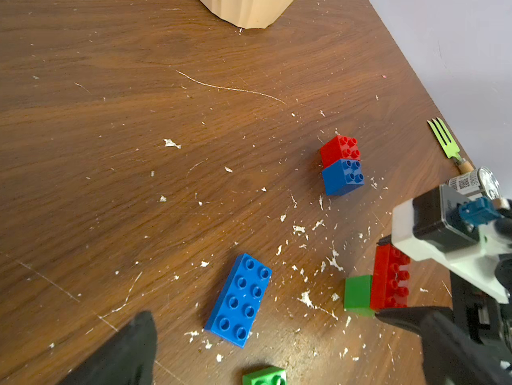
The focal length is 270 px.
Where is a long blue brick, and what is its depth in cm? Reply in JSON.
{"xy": [235, 310], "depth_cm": 22.3}
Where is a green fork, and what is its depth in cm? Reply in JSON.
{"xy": [436, 124], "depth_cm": 60.9}
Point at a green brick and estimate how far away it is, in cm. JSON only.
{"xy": [356, 285], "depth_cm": 30.1}
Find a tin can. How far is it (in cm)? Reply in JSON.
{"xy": [474, 184], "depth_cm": 49.0}
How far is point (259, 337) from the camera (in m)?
0.24
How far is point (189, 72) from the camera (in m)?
0.31
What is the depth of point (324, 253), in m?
0.32
